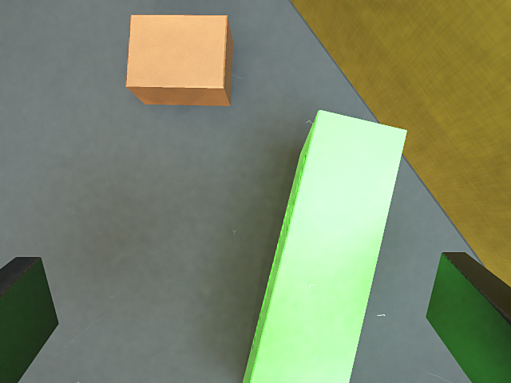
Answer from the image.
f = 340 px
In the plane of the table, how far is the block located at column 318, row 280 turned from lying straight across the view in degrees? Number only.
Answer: 75
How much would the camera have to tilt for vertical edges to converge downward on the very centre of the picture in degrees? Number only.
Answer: 6
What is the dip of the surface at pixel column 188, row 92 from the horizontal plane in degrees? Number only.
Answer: 90
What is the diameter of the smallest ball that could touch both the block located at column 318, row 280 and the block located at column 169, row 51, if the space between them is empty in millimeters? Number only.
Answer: 51
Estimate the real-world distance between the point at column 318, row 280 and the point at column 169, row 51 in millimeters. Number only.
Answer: 141
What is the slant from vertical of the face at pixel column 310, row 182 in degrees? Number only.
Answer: 90
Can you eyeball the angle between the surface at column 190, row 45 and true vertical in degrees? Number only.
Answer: 90
